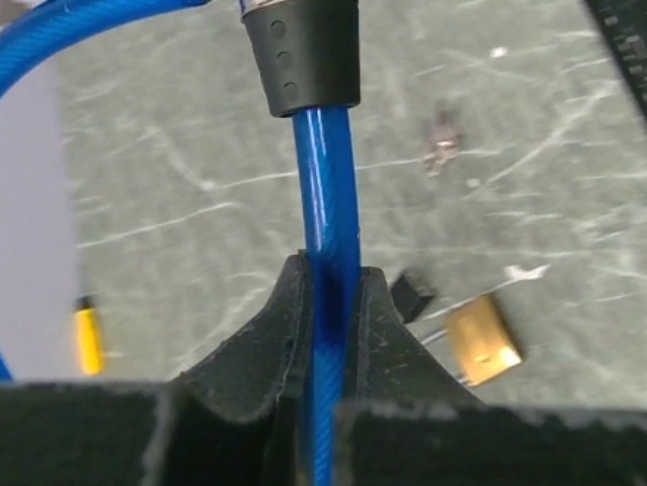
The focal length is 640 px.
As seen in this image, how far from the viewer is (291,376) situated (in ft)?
0.28

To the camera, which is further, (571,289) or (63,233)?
(63,233)

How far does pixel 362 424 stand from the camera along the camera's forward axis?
4.1cm

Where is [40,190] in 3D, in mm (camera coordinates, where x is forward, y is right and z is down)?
(888, -383, -72)

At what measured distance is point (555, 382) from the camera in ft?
1.49

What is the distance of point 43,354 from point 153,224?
8.20 inches

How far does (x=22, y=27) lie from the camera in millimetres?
165

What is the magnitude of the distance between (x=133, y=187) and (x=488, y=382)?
1.728 ft

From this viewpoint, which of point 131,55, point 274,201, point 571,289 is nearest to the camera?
point 571,289

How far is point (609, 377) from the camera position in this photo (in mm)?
430

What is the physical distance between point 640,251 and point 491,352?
13.0 centimetres

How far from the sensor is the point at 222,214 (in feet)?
2.31

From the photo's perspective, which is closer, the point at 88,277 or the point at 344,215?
the point at 344,215

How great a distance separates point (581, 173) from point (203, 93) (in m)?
0.45

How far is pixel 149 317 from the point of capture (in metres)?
0.78

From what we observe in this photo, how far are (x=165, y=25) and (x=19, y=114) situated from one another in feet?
0.88

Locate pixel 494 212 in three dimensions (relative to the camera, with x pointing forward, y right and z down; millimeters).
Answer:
(491, 135, -24)

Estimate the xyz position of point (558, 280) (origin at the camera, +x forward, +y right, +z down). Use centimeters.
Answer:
(45.7, 17.2, 2.8)

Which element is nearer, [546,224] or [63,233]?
[546,224]

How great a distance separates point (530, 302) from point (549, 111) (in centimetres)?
14.5

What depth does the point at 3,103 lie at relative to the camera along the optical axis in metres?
0.89

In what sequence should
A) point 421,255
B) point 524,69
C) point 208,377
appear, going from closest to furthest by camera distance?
point 208,377, point 524,69, point 421,255

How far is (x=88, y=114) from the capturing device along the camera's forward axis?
899mm
